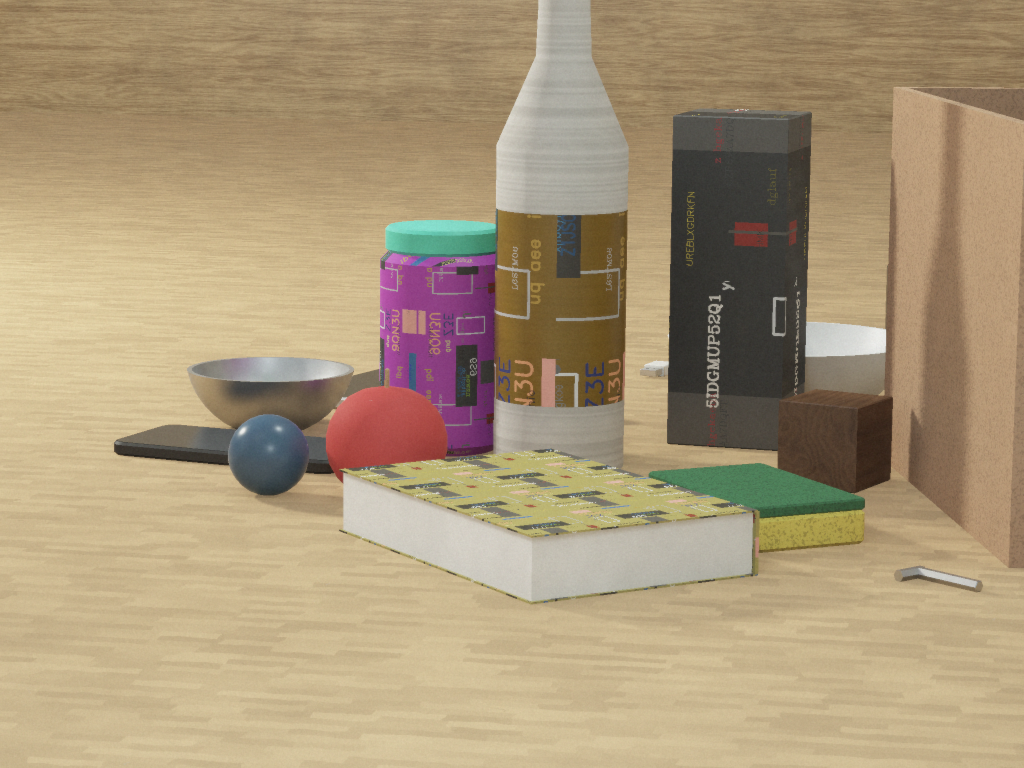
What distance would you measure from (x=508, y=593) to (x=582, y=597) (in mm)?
35

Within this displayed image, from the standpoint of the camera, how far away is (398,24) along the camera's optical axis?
450.4cm

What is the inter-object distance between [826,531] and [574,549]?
178 millimetres

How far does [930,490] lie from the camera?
5.543ft

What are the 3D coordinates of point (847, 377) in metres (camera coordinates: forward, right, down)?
(1.914, 0.210, -0.004)

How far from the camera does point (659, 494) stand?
1.527 metres

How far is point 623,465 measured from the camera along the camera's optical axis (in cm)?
178.4

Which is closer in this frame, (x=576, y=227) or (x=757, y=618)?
(x=757, y=618)

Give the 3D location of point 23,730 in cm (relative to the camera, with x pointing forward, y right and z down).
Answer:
(120.4, -19.2, 13.6)

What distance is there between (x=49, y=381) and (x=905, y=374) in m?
0.625

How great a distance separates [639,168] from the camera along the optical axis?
3770 millimetres

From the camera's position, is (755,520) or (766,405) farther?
(766,405)

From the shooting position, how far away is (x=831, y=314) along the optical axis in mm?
2450

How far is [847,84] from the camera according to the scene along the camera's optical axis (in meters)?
4.397

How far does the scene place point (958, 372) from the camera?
63.91 inches

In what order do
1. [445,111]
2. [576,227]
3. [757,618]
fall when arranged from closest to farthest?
[757,618]
[576,227]
[445,111]

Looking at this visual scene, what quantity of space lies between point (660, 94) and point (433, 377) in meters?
2.701
